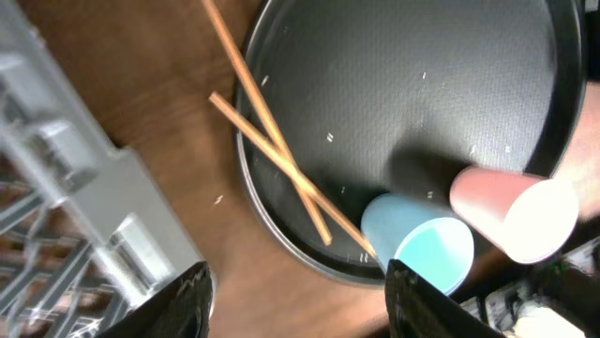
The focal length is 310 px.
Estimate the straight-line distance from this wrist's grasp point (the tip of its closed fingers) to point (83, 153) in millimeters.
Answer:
170

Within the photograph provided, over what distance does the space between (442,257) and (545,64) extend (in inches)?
9.19

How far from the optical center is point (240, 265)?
0.30 m

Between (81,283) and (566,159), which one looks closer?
(81,283)

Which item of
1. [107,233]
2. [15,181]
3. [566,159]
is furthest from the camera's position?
[566,159]

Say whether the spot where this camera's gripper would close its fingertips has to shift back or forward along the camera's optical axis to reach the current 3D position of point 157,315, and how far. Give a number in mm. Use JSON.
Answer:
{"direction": "back", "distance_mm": 33}

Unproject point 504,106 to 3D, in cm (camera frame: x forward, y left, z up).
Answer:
(31.9, -21.6, 6.7)

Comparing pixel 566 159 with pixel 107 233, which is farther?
pixel 566 159

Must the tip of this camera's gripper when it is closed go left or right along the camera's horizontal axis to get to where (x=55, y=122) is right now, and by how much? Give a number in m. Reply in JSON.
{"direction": "left", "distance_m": 0.143}

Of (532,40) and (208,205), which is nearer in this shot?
(208,205)

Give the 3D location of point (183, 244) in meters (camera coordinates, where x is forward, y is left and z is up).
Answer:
(0.270, 0.105, -0.067)

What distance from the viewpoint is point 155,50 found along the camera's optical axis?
23.3cm

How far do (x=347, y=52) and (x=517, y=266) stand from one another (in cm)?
35.8

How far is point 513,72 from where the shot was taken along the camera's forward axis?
0.31 m

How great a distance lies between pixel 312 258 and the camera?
0.30 metres

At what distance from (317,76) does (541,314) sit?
1.370 feet

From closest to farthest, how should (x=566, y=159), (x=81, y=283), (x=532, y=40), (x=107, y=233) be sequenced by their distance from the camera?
(x=107, y=233)
(x=81, y=283)
(x=532, y=40)
(x=566, y=159)

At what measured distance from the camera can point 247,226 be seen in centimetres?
29.4

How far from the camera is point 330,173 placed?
295 millimetres

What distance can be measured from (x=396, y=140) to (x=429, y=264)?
11.9 centimetres

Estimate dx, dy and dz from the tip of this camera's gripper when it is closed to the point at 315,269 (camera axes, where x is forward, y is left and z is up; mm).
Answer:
(210, -16, -67)

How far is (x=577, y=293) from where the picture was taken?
0.35 m

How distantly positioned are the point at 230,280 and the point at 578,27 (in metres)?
0.42

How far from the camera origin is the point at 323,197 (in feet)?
0.97

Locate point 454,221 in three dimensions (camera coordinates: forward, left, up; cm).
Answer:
(23.9, -12.1, -4.1)

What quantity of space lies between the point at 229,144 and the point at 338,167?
0.10 m

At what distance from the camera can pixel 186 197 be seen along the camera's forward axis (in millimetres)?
271
